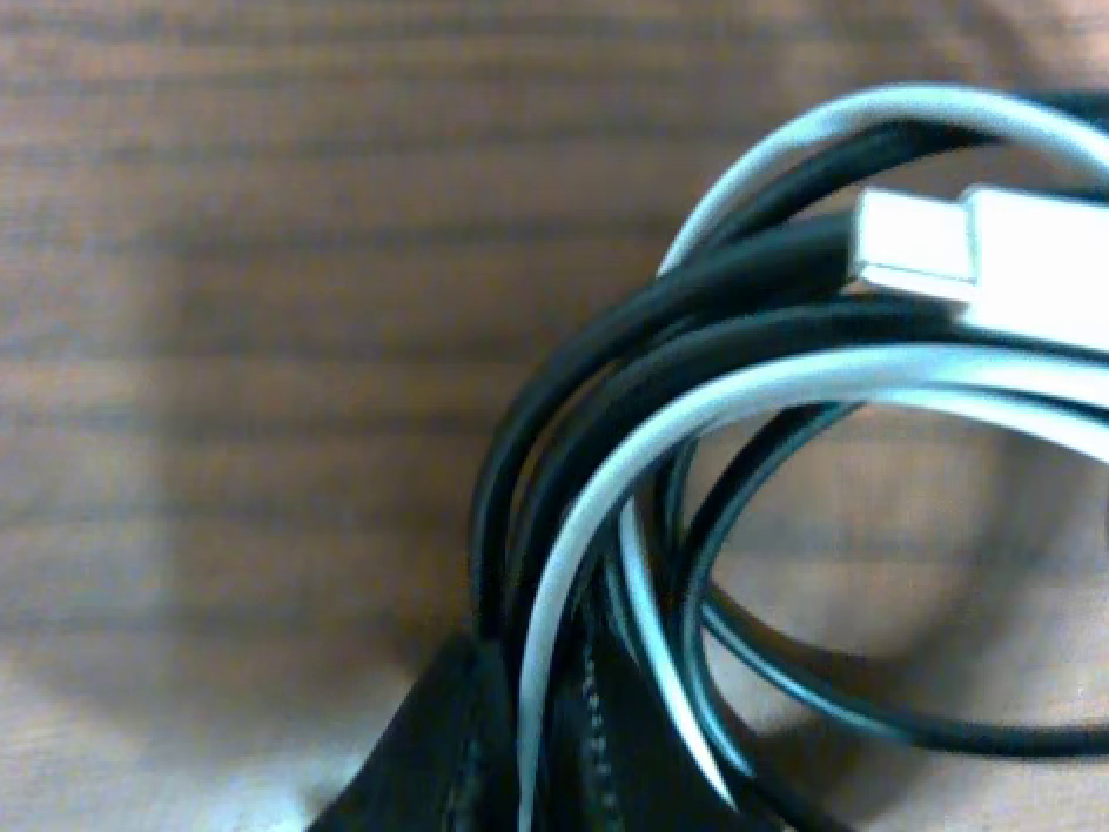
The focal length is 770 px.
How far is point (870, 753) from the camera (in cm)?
11.3
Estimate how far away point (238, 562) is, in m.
0.100
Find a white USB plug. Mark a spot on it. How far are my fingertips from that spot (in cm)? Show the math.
Where the fingertips would meet: pixel (529, 680), depth: about 9.5 cm
White USB plug: pixel (1065, 271), depth: about 5.8 cm
Ahead = object depth - fingertip depth = 5.8 - 9.5 = -3.7 cm
Right of the fingertips: about 4.1 cm
Down from the fingertips: about -4.4 cm
Straight-line distance = sqrt(ahead^2 + right^2 + down^2) = sqrt((-3.7)^2 + 4.1^2 + (-4.4)^2) = 7.1 cm
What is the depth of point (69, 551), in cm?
9.7
